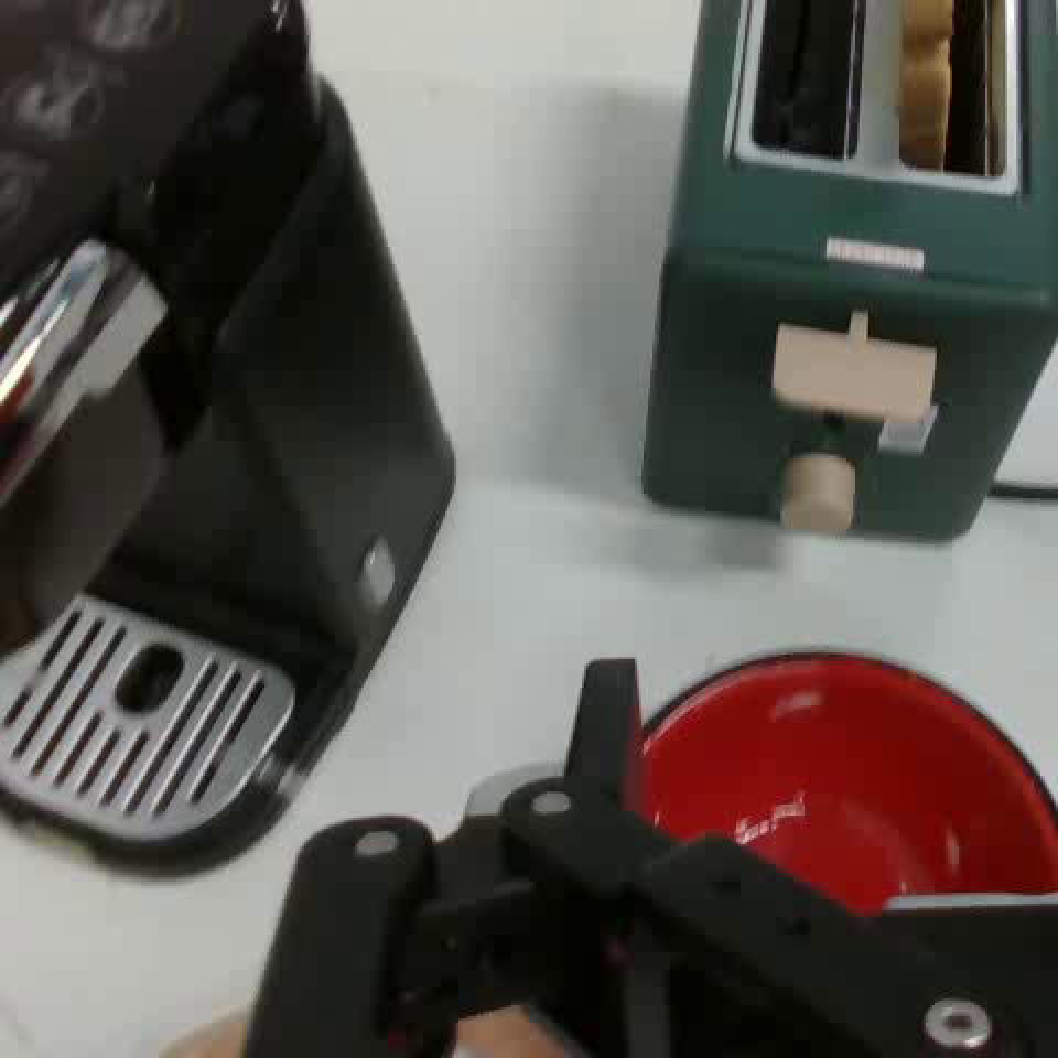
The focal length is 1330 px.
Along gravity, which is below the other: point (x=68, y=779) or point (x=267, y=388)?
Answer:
point (x=68, y=779)
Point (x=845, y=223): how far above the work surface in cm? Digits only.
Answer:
16.1
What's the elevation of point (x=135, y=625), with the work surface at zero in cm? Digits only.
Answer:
2.0
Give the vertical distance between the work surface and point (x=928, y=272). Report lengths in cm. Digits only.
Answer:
16.0
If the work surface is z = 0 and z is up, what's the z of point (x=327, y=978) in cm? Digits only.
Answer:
35.7
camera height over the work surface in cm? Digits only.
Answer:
46.8
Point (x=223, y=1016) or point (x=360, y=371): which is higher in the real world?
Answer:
point (x=360, y=371)
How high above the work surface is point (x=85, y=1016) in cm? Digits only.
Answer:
0.0
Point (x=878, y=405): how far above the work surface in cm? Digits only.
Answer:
14.2
